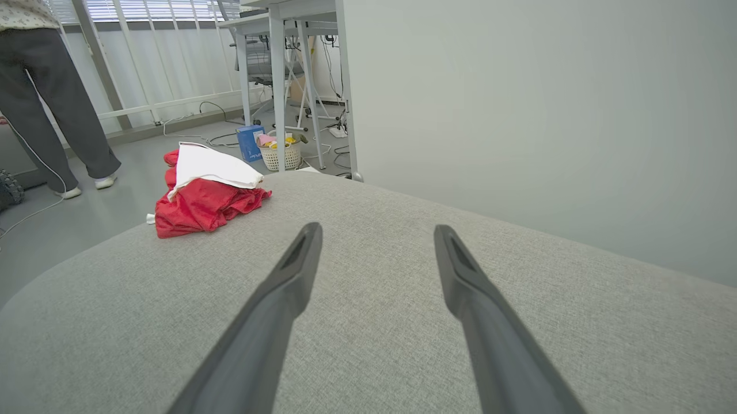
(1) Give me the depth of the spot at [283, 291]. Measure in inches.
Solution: approximately 3.1 inches
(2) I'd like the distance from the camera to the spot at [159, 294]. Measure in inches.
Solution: approximately 11.7 inches
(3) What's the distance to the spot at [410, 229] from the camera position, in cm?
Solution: approximately 36.2 centimeters
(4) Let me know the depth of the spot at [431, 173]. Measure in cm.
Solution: approximately 68.4 centimeters
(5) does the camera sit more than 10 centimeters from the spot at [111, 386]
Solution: yes
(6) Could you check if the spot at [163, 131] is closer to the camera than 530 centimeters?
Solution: yes
